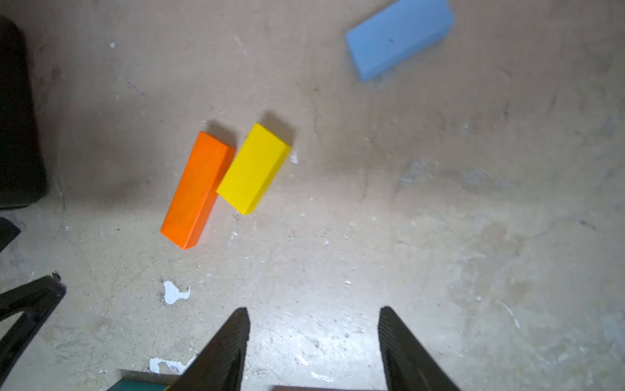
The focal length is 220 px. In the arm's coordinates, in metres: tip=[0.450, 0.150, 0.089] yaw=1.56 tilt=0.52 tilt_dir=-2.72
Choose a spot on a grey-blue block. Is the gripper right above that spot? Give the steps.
Grey-blue block: at (413, 23)
Where the gripper would land: (334, 265)
Error right in the image ≈ 0.051 m
Error up in the image ≈ 0.151 m
Image right, in the arm's axes = (cos(yaw), sin(yaw)) = (cos(1.56), sin(1.56)) = (0.011, 1.000)
Image up, in the arm's axes = (-sin(yaw), cos(yaw)) = (-1.000, 0.011)
Move = error right × image right + error up × image up = 0.051 × (0.011, 1.000) + 0.151 × (-1.000, 0.011) = (-0.150, 0.053) m
Target = tip + move = (0.450, 0.150) + (-0.150, 0.053) = (0.300, 0.203) m
Length of the move = √((-0.150)² + 0.053²) = 0.159 m
Lined up (within 0.02 m)? 0.159 ≥ 0.02, so no
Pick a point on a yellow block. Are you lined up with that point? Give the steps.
Yellow block: at (263, 152)
Where the gripper would land: (334, 265)
Error right in the image ≈ -0.051 m
Error up in the image ≈ 0.079 m
Image right, in the arm's axes = (cos(yaw), sin(yaw)) = (cos(1.56), sin(1.56)) = (0.011, 1.000)
Image up, in the arm's axes = (-sin(yaw), cos(yaw)) = (-1.000, 0.011)
Move = error right × image right + error up × image up = -0.051 × (0.011, 1.000) + 0.079 × (-1.000, 0.011) = (-0.080, -0.050) m
Target = tip + move = (0.450, 0.150) + (-0.080, -0.050) = (0.370, 0.100) m
Length of the move = √((-0.080)² + (-0.050)²) = 0.094 m
Lined up (within 0.02 m)? 0.094 ≥ 0.02, so no
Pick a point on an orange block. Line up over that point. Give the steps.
Orange block: at (211, 156)
Where the gripper would land: (334, 265)
Error right in the image ≈ -0.096 m
Error up in the image ≈ 0.079 m
Image right, in the arm's axes = (cos(yaw), sin(yaw)) = (cos(1.56), sin(1.56)) = (0.011, 1.000)
Image up, in the arm's axes = (-sin(yaw), cos(yaw)) = (-1.000, 0.011)
Move = error right × image right + error up × image up = -0.096 × (0.011, 1.000) + 0.079 × (-1.000, 0.011) = (-0.080, -0.095) m
Target = tip + move = (0.450, 0.150) + (-0.080, -0.095) = (0.370, 0.055) m
Length of the move = √((-0.080)² + (-0.095)²) = 0.124 m
Lined up to begin with (within 0.02 m)? 0.124 ≥ 0.02, so no
